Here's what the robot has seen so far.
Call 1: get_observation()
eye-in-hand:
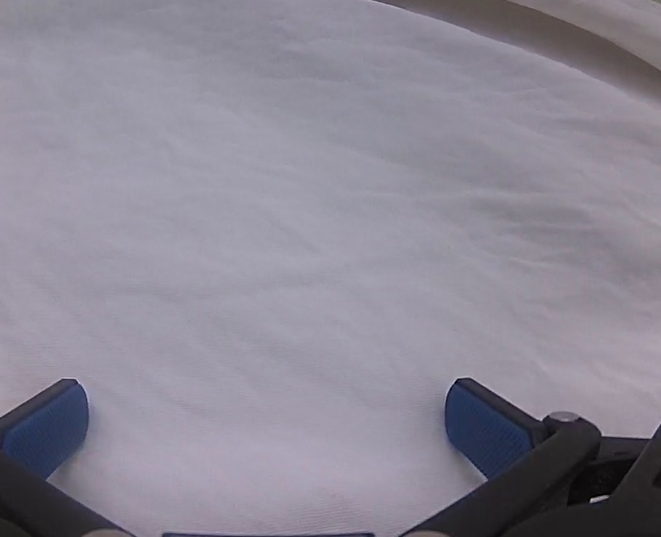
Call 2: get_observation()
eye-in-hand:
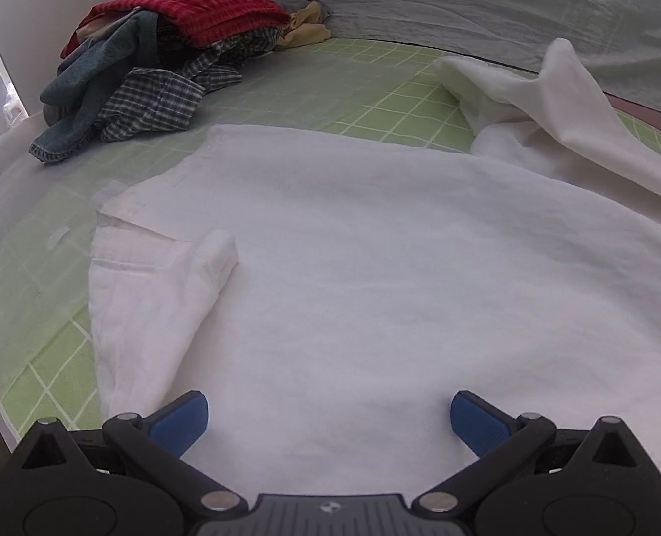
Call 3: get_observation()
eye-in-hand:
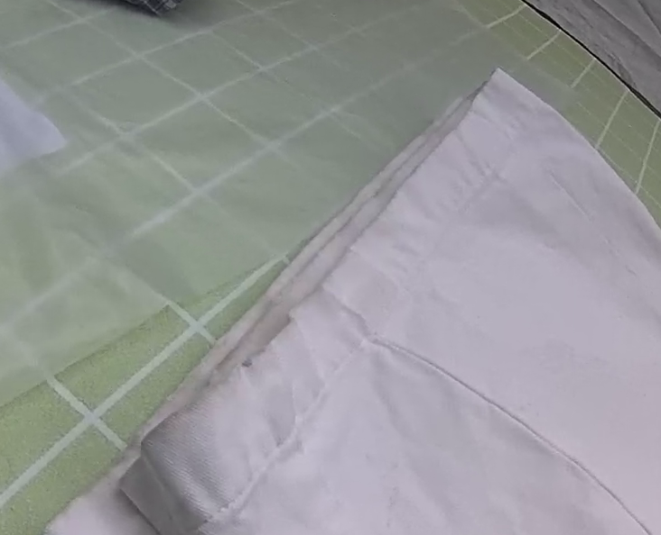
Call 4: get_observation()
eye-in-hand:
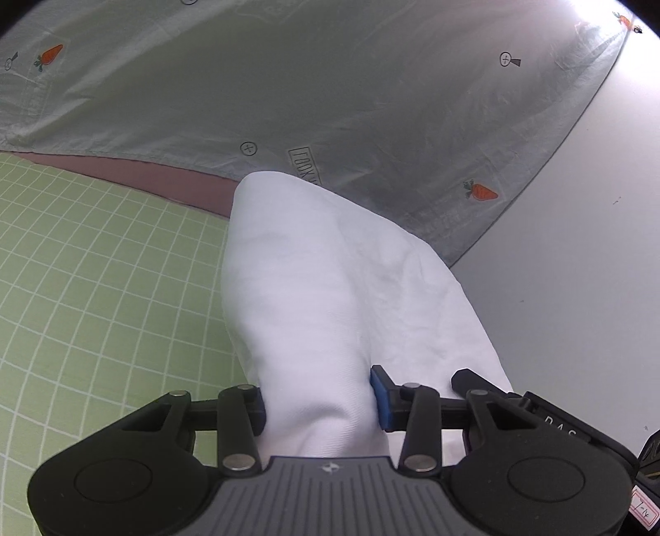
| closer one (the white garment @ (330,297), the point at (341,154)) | white garment @ (330,297) |
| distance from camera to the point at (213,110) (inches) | 15.6 |
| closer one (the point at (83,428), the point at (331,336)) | point at (331,336) |
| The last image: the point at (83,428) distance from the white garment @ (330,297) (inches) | 10.3 |
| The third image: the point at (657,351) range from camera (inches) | 11.2 |
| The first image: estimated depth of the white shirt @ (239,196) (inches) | 7.0 |
